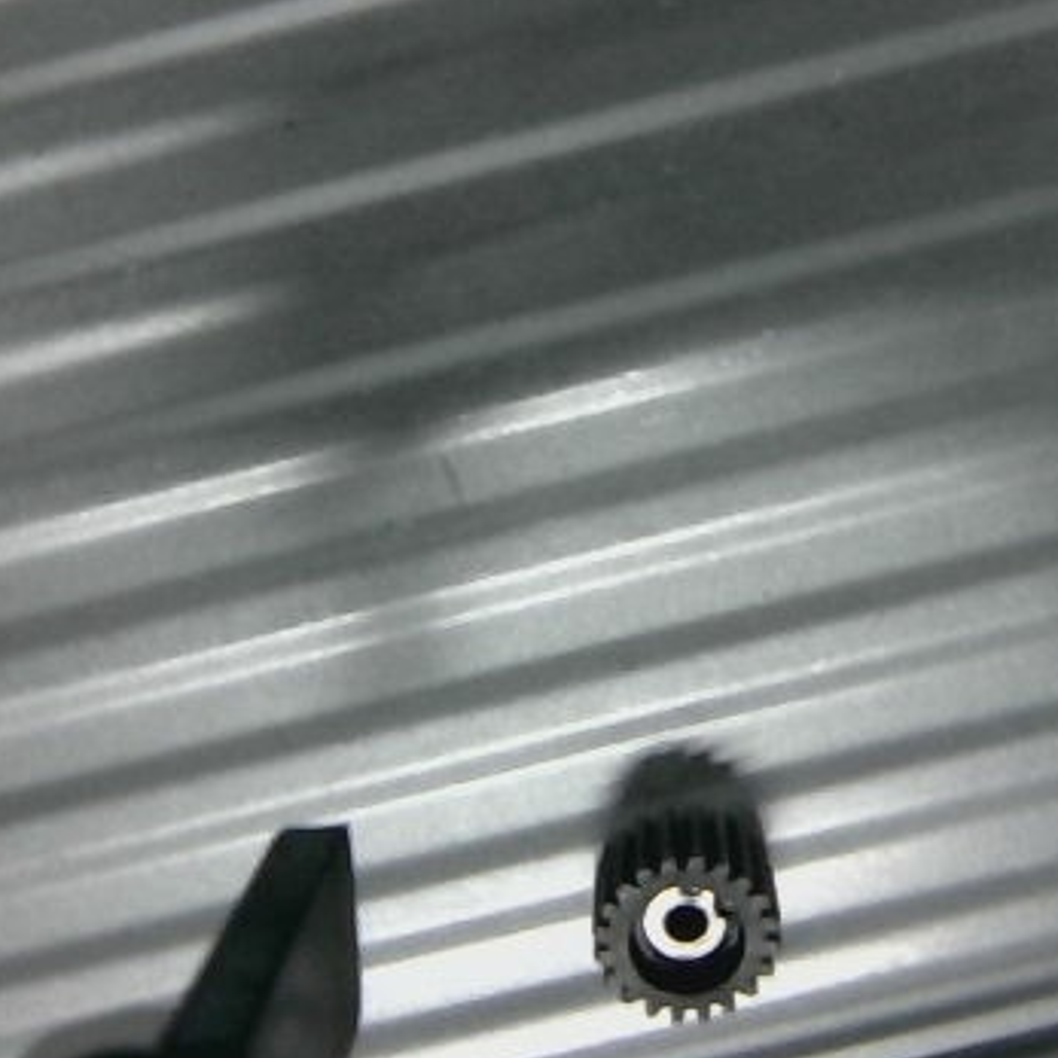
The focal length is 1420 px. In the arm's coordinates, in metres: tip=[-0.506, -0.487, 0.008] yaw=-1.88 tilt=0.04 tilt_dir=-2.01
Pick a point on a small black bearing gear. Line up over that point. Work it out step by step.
Small black bearing gear: at (687, 913)
Where the gripper would land: (766, 813)
Offset right in the picture ≈ -0.010 m
Offset up in the picture ≈ -0.008 m
Picture right, in the arm's axes = (cos(yaw), sin(yaw)) = (cos(-1.88), sin(-1.88)) = (-0.304, -0.953)
Picture up, in the arm's axes = (-sin(yaw), cos(yaw)) = (0.953, -0.304)
Move = offset right × picture right + offset up × picture up = -0.010 × (-0.304, -0.953) + (-0.008) × (0.953, -0.304) = (-0.005, 0.012) m
Goal = tip + move = (-0.506, -0.487) + (-0.005, 0.012) = (-0.511, -0.475) m
Length of the move = √((-0.005)² + 0.012²) = 0.013 m
Lined up already (within 0.02 m)? 0.013 < 0.02, so yes
